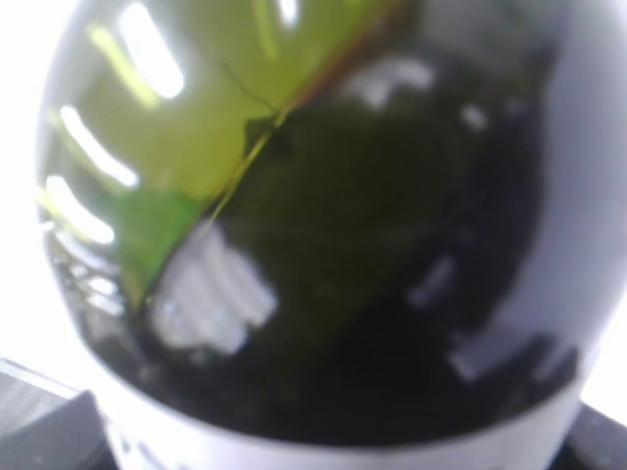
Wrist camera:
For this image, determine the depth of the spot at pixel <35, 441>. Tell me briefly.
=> The spot at pixel <35, 441> appears at a camera distance of 6.7 cm.
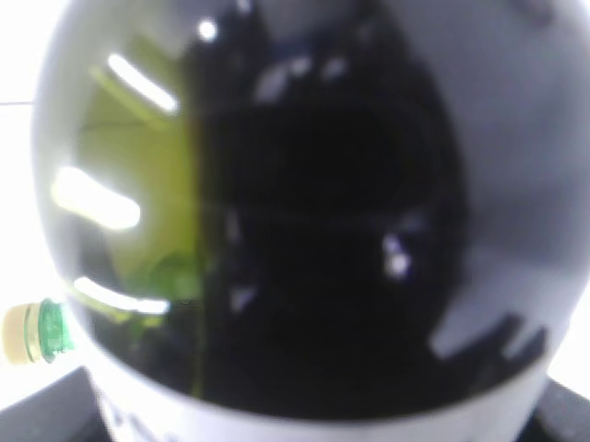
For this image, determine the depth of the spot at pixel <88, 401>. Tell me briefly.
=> The spot at pixel <88, 401> appears at a camera distance of 7.2 cm.
